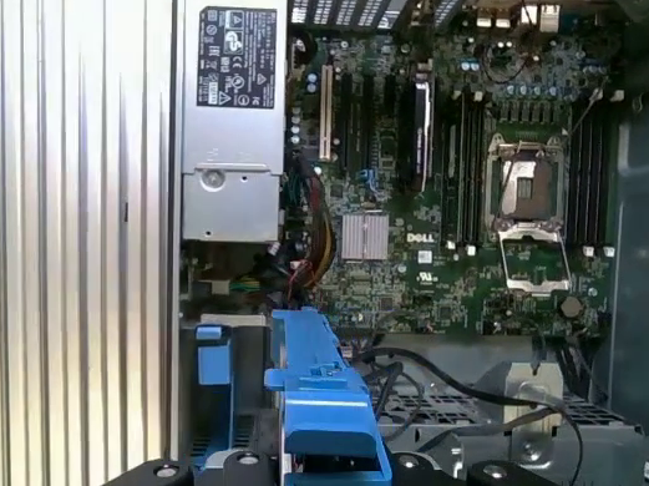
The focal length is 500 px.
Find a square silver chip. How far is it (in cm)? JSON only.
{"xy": [365, 231], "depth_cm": 47.3}
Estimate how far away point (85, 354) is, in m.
0.50
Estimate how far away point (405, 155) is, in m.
0.43
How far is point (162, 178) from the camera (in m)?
0.50
